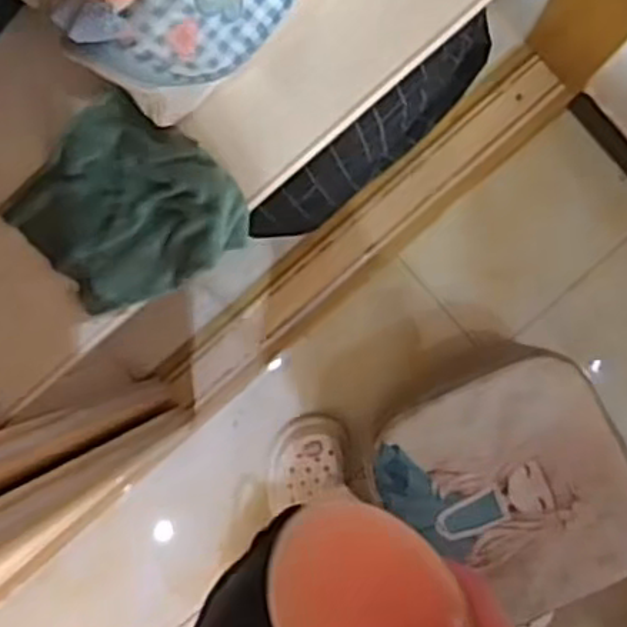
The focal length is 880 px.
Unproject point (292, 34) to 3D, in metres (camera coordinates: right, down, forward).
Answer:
(-0.016, -0.217, 0.684)

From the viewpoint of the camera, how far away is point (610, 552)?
913 millimetres

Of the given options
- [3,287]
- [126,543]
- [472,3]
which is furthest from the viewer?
[126,543]

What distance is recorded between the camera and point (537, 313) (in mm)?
1255

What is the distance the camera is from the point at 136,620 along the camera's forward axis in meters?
1.197

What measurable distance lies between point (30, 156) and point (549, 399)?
1.848ft

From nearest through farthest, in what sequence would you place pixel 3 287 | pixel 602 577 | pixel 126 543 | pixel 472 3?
pixel 472 3 → pixel 3 287 → pixel 602 577 → pixel 126 543

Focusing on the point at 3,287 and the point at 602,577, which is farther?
the point at 602,577

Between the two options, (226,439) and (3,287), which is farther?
(226,439)

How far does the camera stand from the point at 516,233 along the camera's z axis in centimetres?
124.0

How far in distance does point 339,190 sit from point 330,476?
0.380 metres

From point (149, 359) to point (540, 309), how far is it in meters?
0.550

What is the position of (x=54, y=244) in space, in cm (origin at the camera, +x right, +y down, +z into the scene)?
(-20.0, -5.3, 69.4)

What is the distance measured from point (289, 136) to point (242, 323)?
449 millimetres

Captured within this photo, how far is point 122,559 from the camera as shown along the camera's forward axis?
47.59 inches

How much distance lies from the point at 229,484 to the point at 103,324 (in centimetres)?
56.3

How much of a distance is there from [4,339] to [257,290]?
16.78 inches

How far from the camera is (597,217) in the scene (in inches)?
46.40

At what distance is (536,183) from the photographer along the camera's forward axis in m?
1.208

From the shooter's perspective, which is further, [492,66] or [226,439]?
[226,439]

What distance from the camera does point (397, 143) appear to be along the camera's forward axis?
3.269 ft

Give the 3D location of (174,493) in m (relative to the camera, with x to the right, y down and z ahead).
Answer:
(-0.185, 0.242, 1.207)

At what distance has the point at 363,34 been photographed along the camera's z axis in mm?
677
